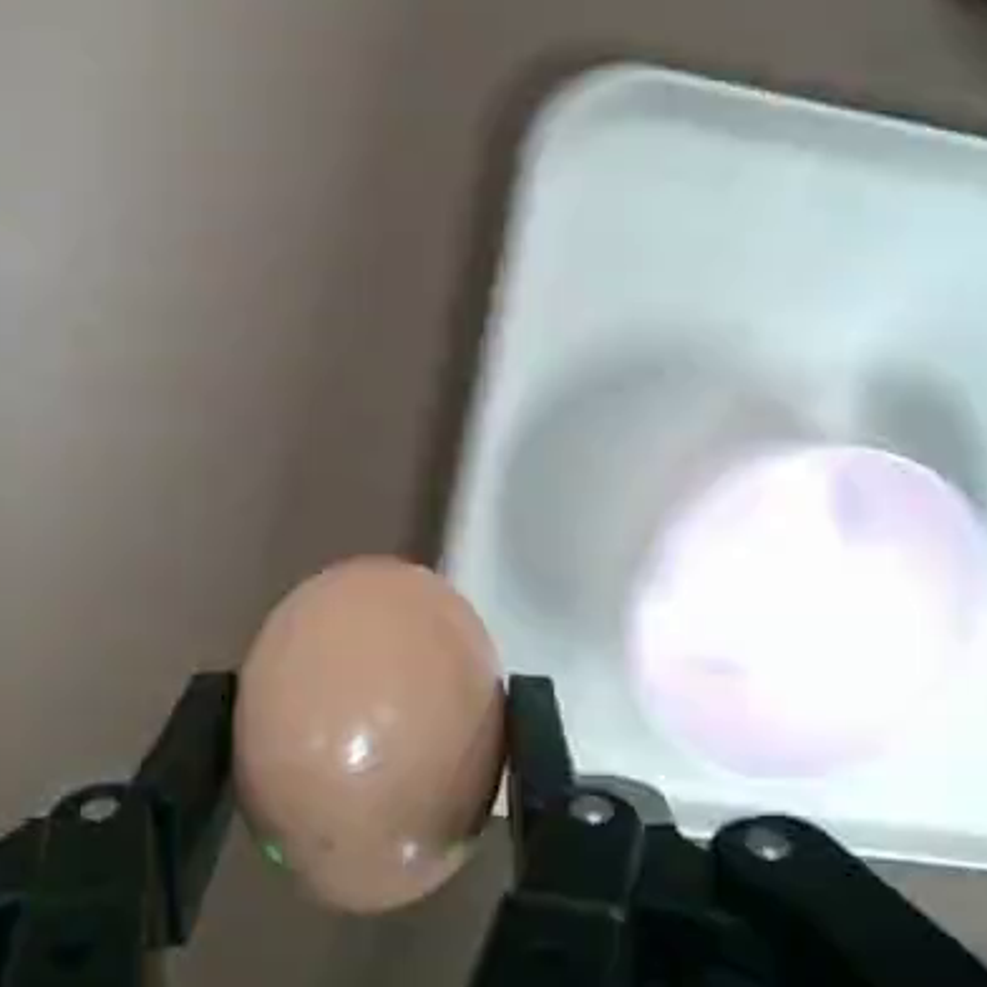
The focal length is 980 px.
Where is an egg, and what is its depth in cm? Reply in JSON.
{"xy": [366, 726], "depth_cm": 13.5}
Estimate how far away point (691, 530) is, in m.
0.34
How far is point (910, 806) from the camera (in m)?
0.38
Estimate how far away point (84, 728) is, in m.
0.35
